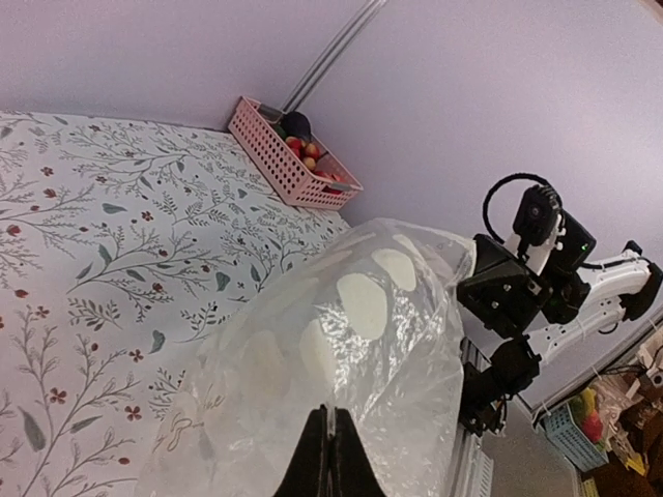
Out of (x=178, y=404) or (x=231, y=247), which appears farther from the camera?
(x=231, y=247)

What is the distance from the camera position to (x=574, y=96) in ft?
1.953

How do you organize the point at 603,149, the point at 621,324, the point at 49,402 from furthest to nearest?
1. the point at 621,324
2. the point at 603,149
3. the point at 49,402

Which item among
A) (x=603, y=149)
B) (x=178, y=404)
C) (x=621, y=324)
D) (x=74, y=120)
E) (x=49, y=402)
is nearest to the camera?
(x=49, y=402)

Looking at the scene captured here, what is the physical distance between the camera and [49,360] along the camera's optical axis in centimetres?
20.5

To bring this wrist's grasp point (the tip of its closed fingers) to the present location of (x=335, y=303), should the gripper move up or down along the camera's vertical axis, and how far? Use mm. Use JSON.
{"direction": "up", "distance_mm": 30}

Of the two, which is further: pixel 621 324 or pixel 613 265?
pixel 621 324

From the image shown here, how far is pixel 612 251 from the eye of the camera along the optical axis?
60.1 centimetres

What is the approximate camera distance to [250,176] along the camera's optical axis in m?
0.659

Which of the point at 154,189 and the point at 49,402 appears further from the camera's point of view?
the point at 154,189

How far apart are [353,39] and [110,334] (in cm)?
84.6

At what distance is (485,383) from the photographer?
562 millimetres

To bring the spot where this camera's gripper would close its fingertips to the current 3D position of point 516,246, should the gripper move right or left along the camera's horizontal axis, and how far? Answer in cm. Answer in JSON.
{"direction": "right", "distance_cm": 18.4}

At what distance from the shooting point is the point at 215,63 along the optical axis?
0.598 meters

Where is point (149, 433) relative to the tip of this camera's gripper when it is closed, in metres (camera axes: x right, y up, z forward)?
(-0.140, -0.097, 0.132)

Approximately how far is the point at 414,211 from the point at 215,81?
1.709 feet

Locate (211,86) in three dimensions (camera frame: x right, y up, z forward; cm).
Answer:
(-23.4, 31.7, 63.9)

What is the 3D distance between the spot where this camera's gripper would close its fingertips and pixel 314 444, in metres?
0.022

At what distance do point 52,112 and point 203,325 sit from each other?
1.352ft

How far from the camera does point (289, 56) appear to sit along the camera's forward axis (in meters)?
0.733

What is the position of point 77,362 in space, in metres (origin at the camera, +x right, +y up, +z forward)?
(-0.201, -0.095, 0.222)

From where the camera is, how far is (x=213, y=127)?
0.746 m

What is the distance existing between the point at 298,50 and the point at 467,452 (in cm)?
87.8

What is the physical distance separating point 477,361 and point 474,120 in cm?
54.5

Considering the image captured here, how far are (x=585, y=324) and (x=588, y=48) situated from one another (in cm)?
59.7

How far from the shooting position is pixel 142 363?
0.266m

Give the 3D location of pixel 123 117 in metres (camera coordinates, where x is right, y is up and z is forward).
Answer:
(-0.362, 0.223, 0.528)
